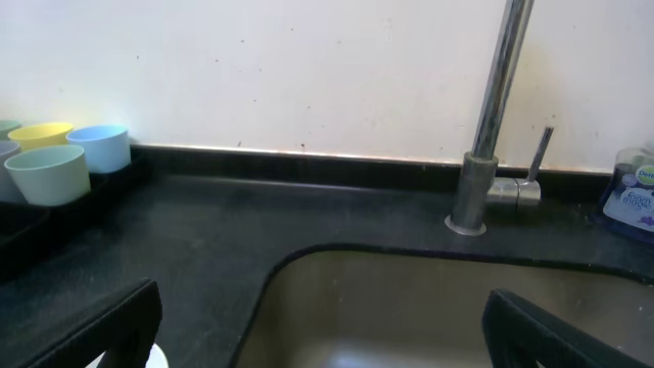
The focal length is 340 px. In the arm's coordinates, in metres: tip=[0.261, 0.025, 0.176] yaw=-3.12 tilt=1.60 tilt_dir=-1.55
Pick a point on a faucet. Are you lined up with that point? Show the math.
Faucet: at (493, 134)
Spot straight below the gripper: below the image
Offset right in the image ≈ 0.176 m
Offset up in the image ≈ 0.281 m
Image right, in the arm's axes = (cos(yaw), sin(yaw)) = (cos(-3.12), sin(-3.12)) = (-1.000, -0.022)
Image up, in the arm's axes = (-sin(yaw), cos(yaw)) = (0.022, -1.000)
Move = offset right × image right + offset up × image up = 0.176 × (-1.000, -0.022) + 0.281 × (0.022, -1.000) = (-0.170, -0.285) m
Target = tip + move = (0.261, 0.025) + (-0.170, -0.285) = (0.091, -0.260) m
Length of the move = √((-0.170)² + (-0.285)²) = 0.332 m
Lined up (within 0.02 m)? 0.332 ≥ 0.02, so no
